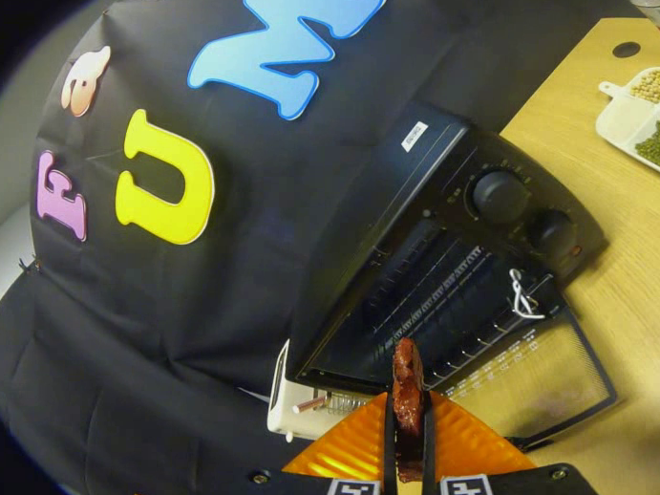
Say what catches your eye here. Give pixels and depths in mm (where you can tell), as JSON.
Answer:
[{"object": "electric oven", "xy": [449, 232]}, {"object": "bottle", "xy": [654, 8]}, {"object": "small white label", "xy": [415, 137], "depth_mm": 229}]

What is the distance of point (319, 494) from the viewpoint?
0.053 m

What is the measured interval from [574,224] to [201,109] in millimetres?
647

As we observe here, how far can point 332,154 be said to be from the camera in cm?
55.7

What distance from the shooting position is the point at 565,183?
26.8 centimetres

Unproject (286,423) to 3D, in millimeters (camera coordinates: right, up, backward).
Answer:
(-99, -350, -468)

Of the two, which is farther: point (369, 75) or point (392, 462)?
point (369, 75)

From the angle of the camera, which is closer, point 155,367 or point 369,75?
point 369,75

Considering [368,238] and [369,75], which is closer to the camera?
[368,238]

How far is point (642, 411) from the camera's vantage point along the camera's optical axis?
0.098 meters

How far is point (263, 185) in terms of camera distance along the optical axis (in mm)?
620

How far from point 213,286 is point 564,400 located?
0.793 m

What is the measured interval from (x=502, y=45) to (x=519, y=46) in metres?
0.031

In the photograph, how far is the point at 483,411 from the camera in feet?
0.808

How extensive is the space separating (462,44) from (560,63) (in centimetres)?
19.0

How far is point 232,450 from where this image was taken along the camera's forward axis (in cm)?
95.1

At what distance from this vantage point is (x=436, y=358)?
0.298m

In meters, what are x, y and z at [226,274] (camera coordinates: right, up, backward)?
(-0.269, -0.074, -0.762)
